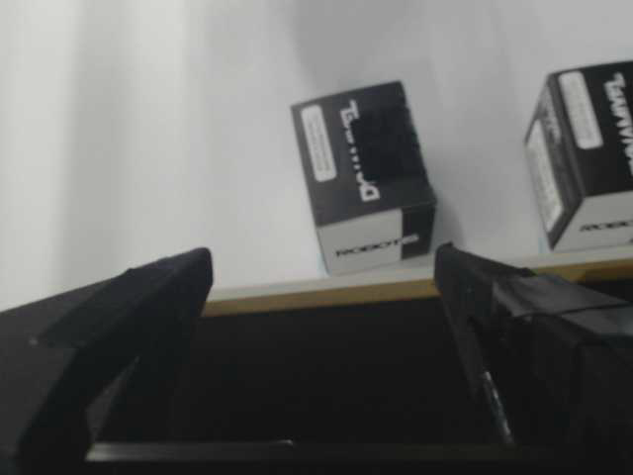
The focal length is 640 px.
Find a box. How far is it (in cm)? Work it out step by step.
Position in the image: (579, 139)
Edges: (579, 68), (579, 248)
Size in pixels = 248 - 68 = 180 px
Physical size ≈ 7.6 cm
Distance from the camera = focal length × physical size / size in pixels = 640 × 7.6 / 180 = 27.0 cm
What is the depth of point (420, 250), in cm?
28.6
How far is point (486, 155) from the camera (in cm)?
30.8
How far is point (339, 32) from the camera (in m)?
0.34
